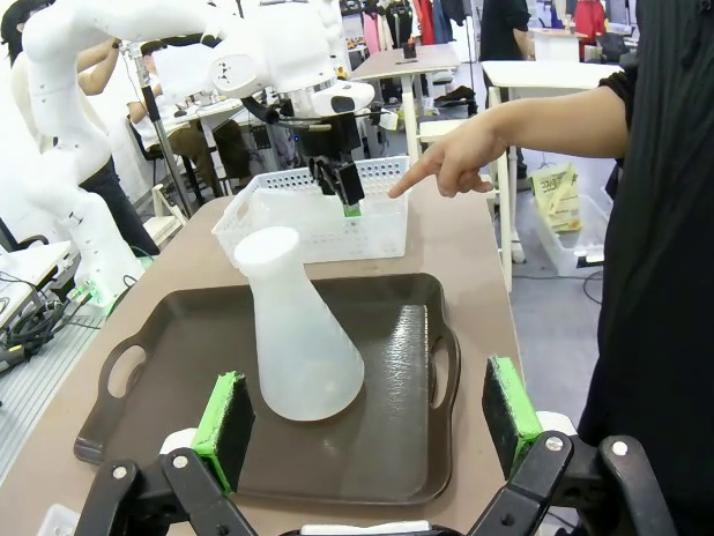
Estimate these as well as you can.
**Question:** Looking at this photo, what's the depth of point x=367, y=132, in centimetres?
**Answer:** 269.1 centimetres, roughly.

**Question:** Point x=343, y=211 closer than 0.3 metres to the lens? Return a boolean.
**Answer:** False

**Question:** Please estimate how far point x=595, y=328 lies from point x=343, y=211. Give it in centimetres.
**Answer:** Close to 134.8 centimetres.

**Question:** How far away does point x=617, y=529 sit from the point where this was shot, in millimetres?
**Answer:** 74 millimetres or so.

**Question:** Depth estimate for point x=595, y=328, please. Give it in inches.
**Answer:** I'd estimate 59.1 inches.

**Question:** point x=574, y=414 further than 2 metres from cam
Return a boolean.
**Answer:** False

